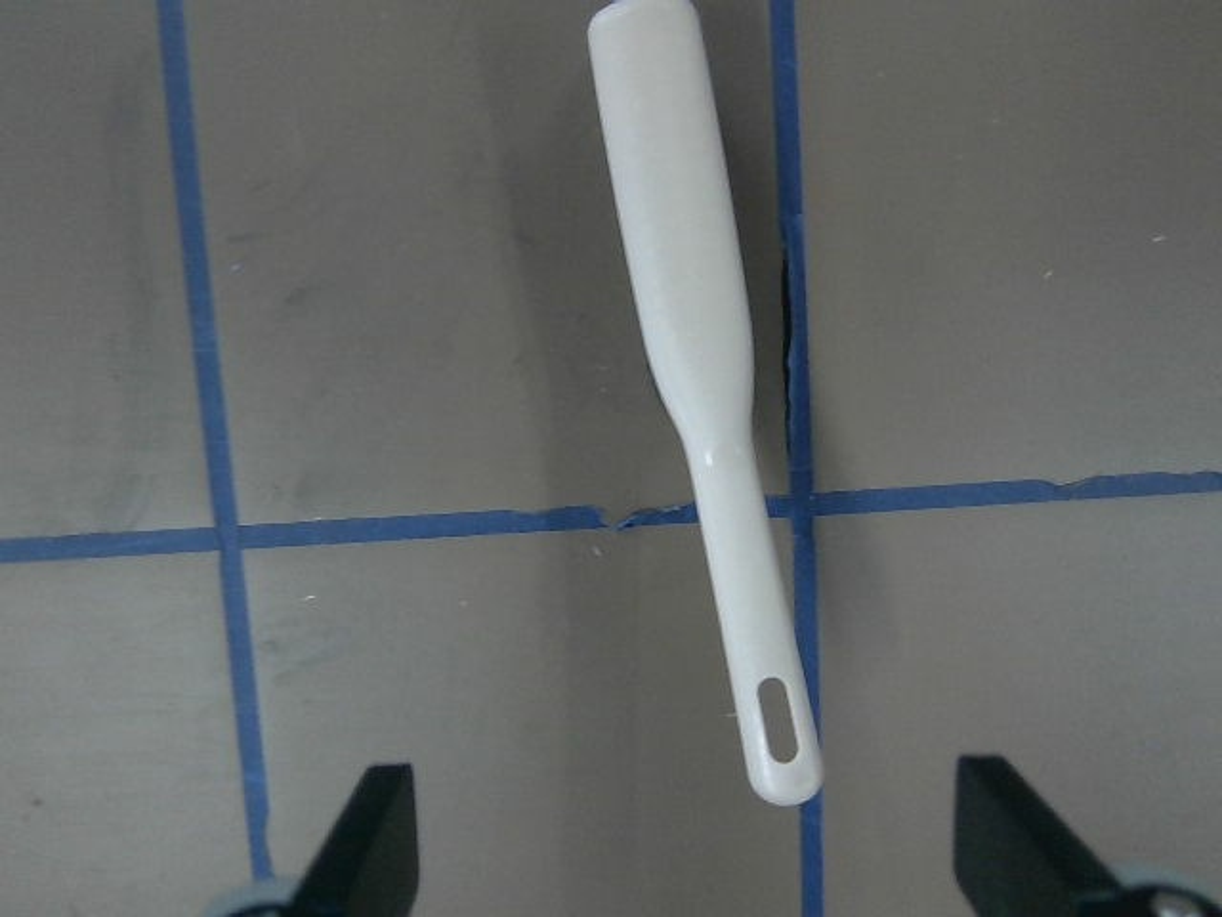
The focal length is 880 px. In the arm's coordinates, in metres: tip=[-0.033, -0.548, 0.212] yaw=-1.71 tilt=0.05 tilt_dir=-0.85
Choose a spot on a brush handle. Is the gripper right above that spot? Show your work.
Brush handle: at (646, 46)
Where the gripper would land: (629, 570)
Error right in the image ~ 0.006 m
Error up in the image ~ 0.188 m
Image right, in the arm's axes = (cos(yaw), sin(yaw)) = (cos(-1.71), sin(-1.71)) = (-0.139, -0.990)
Image up, in the arm's axes = (-sin(yaw), cos(yaw)) = (0.990, -0.139)
Move = error right * image right + error up * image up = 0.006 * (-0.139, -0.990) + 0.188 * (0.990, -0.139) = (0.185, -0.032) m
New position = tip + move = (-0.033, -0.548) + (0.185, -0.032) = (0.152, -0.580) m
Distance to move = sqrt(0.185**2 + (-0.032)**2) = 0.188 m
Lined up (within 0.02 m)? 0.188 >= 0.02, so no
